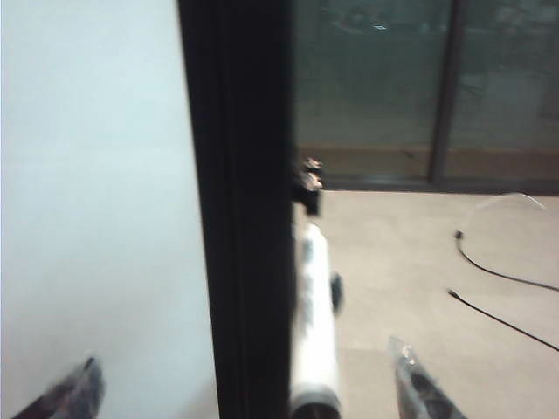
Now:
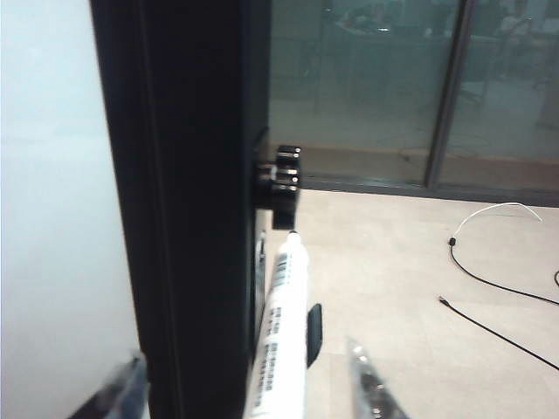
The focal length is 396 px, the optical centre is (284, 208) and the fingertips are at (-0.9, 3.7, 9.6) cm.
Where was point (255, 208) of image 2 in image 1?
[292, 201]
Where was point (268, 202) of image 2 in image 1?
[301, 194]
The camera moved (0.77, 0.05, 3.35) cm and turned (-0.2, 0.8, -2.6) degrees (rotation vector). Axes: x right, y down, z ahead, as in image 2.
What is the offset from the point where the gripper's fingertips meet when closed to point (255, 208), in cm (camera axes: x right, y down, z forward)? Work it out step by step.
Match in image 1: (292, 201)
Lens distortion: small
Corrected for the turn = (292, 201) rotated by (0.2, -0.8, 2.6) degrees = (287, 200)
Parallax in x = 287 − 255 = 32 px
Pixels from centre = 287 − 284 = 3 px
Depth = (focal length × move right − pixels from centre × move ahead) / parallax = (396 × 0.77 − 3 × 3.35) / 32 = (304.92 − 10.05) / 32 = 294.87 / 32 = 9.2 cm
Right of the camera = (x − centre x) × depth / focal length = (255 − 284) × 9.2 / 396 = -0.7 cm
Down from the camera = (y − centre y) × depth / focal length = (208 − 208) × 9.2 / 396 = 0.0 cm
From the fingertips = (right, down, depth) − fingertips = (-0.7, 0.0, 9.2) − (-0.9, 3.7, 9.6) = (0.2, -3.7, -0.4) cm
Is that point where the fingertips would close? no
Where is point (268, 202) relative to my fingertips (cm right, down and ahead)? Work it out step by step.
Match in image 1: (301, 194)
Lens distortion: small
Corrected for the turn = (301, 194) rotated by (0.2, -0.8, 2.6) degrees = (296, 193)
Parallax in x = 296 − 268 = 28 px
Pixels from centre = 296 − 284 = 12 px
Depth = (focal length × move right − pixels from centre × move ahead) / parallax = (396 × 0.77 − 12 × 3.35) / 28 = (304.92 − 40.2) / 28 = 264.72 / 28 = 9.5 cm
Right of the camera = (x − centre x) × depth / focal length = (268 − 284) × 9.5 / 396 = -0.4 cm
Down from the camera = (y − centre y) × depth / focal length = (202 − 208) × 9.5 / 396 = -0.1 cm
From the fingertips = (right, down, depth) − fingertips = (-0.4, -0.1, 9.5) − (-0.9, 3.7, 9.6) = (0.5, -3.8, -0.1) cm
Is that point where the fingertips would close? no
